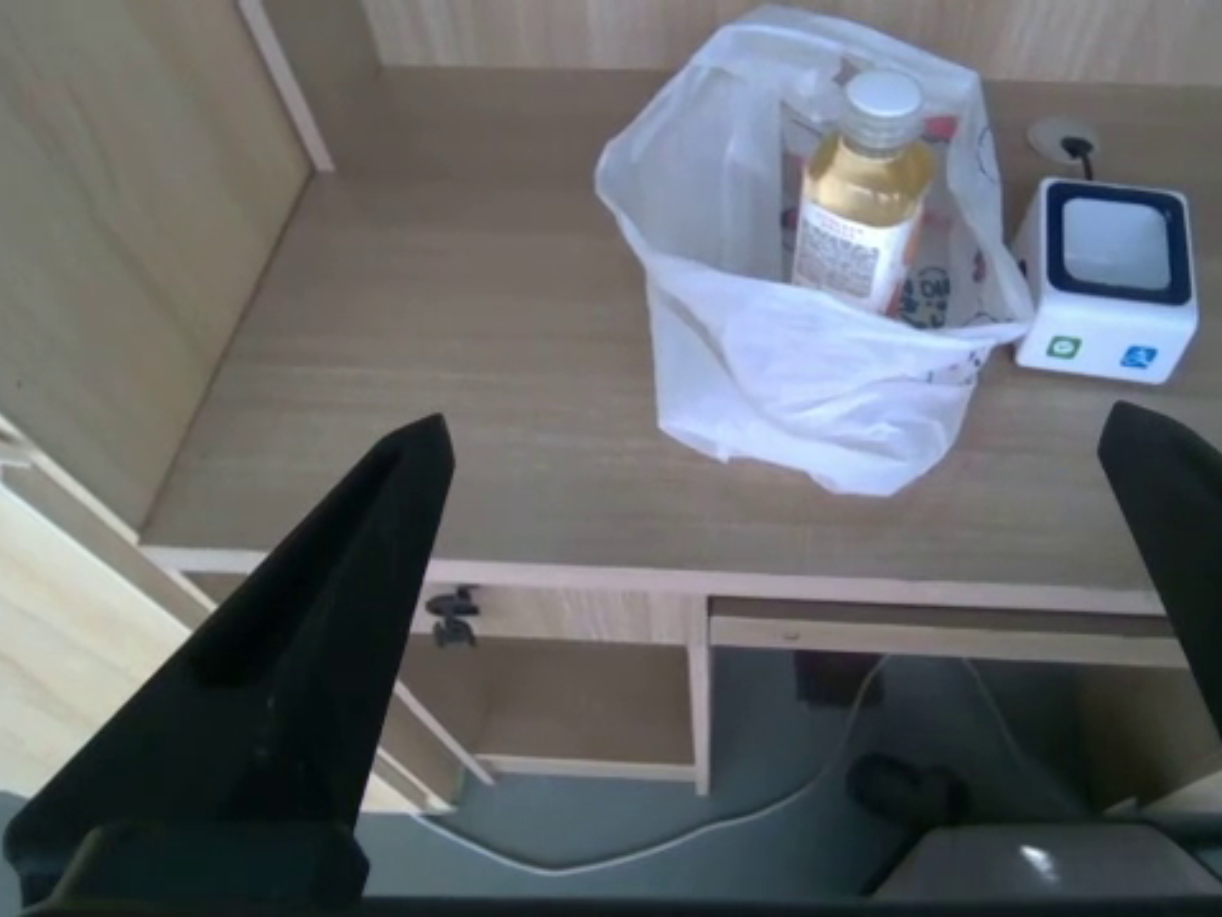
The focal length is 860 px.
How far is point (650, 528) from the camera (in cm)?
46.1
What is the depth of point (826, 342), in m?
0.42
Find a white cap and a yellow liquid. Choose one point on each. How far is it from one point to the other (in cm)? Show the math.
White cap: pixel (879, 123), depth: about 38.9 cm
Yellow liquid: pixel (866, 187), depth: about 41.0 cm
Difference across the image: about 2.2 cm
Depth difference = 41.0 - 38.9 = 2.1 cm
Total distance = sqrt(difference across the image^2 + depth difference^2) = sqrt(2.2^2 + 2.1^2) = 3.0 cm
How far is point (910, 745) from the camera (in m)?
1.06
